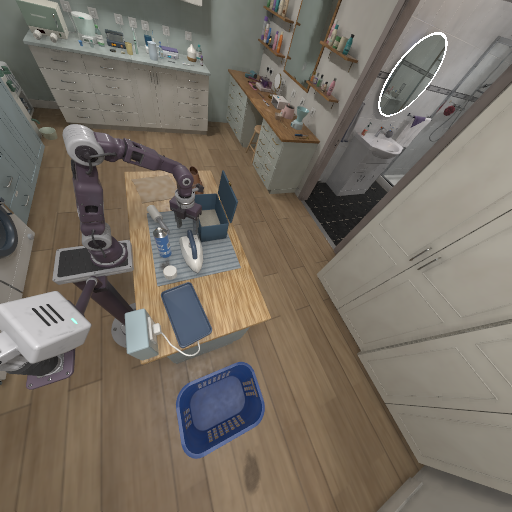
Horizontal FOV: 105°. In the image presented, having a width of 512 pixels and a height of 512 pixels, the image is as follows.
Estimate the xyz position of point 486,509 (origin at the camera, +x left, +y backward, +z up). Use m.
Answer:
(-1.263, -1.064, -1.389)

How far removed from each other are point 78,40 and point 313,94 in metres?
2.734

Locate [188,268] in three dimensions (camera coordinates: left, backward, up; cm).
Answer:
(36.2, -104.0, -6.7)

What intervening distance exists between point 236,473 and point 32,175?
3106 millimetres

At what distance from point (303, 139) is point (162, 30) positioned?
8.042 ft

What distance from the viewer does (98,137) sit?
48.3 centimetres

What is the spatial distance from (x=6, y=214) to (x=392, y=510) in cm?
335.5

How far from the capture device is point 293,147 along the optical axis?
2.374m

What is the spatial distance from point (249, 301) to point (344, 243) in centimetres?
178.7

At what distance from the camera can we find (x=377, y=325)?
1.593m

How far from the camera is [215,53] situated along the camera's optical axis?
116.84 inches

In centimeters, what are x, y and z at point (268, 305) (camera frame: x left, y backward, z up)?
(-12.4, -192.0, -49.0)

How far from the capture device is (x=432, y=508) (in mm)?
1182

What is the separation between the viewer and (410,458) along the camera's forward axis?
1.498 m

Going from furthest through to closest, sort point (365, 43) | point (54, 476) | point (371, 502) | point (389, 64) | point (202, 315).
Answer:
point (389, 64) → point (365, 43) → point (371, 502) → point (54, 476) → point (202, 315)

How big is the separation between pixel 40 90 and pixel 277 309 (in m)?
4.267

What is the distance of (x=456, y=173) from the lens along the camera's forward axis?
1.009 meters

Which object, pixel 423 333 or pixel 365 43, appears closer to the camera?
pixel 423 333

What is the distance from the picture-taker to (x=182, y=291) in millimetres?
959

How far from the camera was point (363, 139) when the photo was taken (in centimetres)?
269.7

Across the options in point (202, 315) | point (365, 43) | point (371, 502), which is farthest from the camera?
point (365, 43)

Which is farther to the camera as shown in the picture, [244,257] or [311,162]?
[311,162]

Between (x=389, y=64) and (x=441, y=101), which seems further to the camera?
(x=441, y=101)
